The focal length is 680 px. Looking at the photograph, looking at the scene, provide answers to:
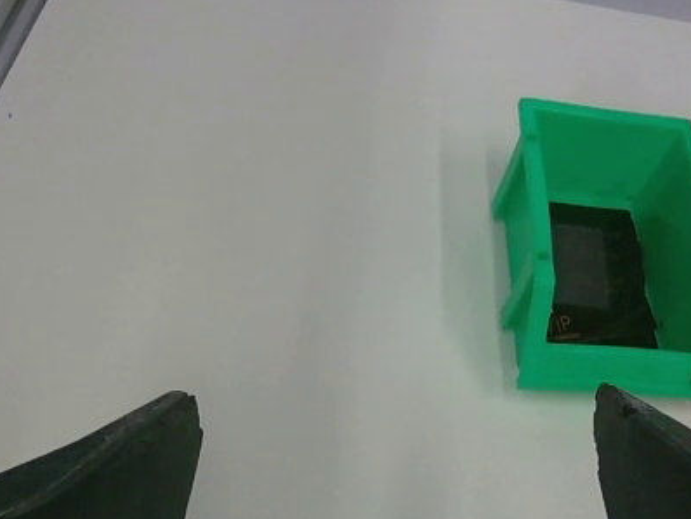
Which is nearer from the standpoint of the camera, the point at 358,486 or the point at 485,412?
the point at 358,486

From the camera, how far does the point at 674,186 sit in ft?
1.43

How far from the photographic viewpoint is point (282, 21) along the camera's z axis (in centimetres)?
58.2

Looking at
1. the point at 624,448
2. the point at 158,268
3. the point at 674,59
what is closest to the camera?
the point at 624,448

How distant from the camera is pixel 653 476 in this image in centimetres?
10.7

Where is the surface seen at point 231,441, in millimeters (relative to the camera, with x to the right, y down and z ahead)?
(-63, 102, 374)

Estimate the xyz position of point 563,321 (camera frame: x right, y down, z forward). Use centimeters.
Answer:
(14.0, 4.0, 42.7)

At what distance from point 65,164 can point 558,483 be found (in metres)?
0.38

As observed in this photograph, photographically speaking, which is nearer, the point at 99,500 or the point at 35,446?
the point at 99,500

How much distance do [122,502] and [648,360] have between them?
340 millimetres

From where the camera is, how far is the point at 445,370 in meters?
0.41

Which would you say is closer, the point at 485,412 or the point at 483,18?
the point at 485,412

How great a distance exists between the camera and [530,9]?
0.62 metres

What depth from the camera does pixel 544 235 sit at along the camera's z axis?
0.38 m

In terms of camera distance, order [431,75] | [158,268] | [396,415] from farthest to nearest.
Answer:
[431,75] > [158,268] > [396,415]

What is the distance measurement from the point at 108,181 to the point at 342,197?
0.16 meters

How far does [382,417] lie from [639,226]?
236mm

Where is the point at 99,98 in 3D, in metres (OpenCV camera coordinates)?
(-0.178, -0.116, 0.515)

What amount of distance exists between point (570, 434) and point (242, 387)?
19.6 cm

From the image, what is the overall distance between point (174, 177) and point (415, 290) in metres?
0.18

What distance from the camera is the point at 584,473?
1.239 feet

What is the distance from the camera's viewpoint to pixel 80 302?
417 mm

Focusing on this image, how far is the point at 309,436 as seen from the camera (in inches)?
14.94
